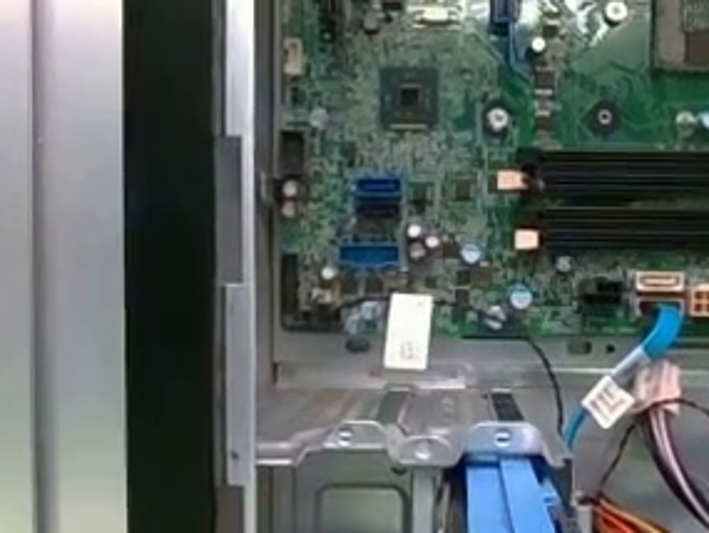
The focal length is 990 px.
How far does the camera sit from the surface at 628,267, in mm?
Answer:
357 millimetres
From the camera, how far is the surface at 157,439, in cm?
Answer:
21.4 centimetres
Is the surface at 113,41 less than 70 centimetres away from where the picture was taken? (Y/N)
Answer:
Y
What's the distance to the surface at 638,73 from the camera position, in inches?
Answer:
14.1 inches
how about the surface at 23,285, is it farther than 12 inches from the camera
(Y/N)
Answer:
Y
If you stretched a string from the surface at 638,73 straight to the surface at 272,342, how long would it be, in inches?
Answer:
6.6 inches
